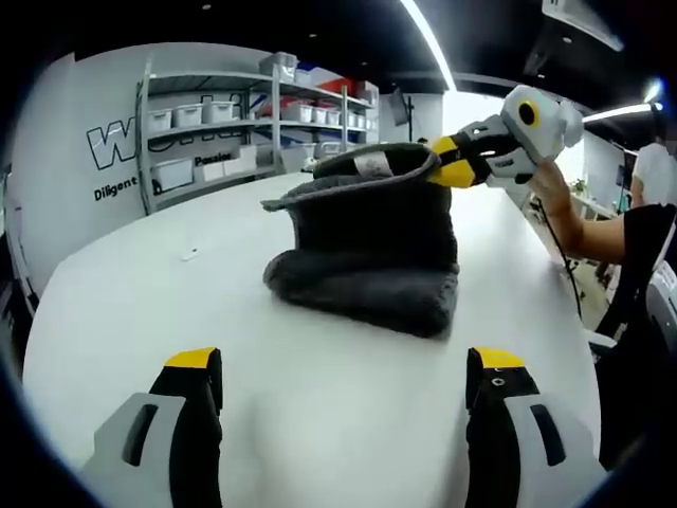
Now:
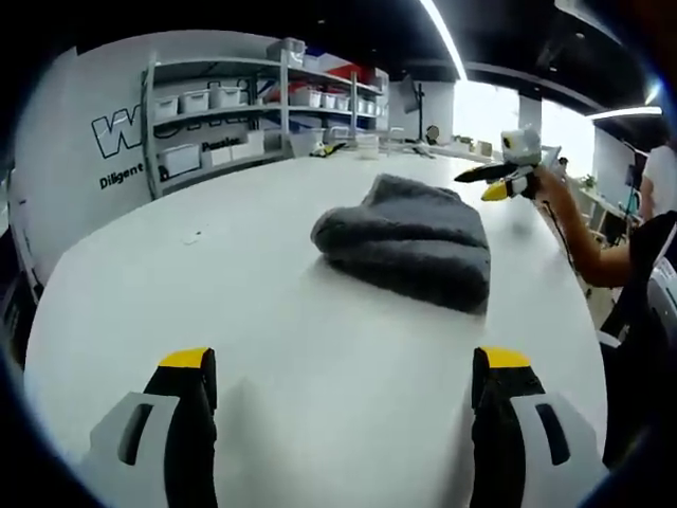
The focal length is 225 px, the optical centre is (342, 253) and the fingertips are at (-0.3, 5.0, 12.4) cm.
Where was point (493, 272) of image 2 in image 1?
[462, 289]
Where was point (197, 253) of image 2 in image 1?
[192, 268]
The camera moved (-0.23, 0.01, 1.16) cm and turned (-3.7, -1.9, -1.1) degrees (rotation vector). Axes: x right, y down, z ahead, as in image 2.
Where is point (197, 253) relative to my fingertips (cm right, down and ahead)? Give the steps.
Same point in image 1: (192, 268)
Lens distortion: too large to triangulate
Depth by eye ≈ 27.8 cm
Right of the camera ≈ -21.2 cm
Down from the camera ≈ 0.0 cm
Offset = (right, down, depth) − fingertips = (-21.2, 0.0, 27.8) − (-0.3, 5.0, 12.4) = (-20.9, -5.0, 15.4) cm
Between the fingers? no
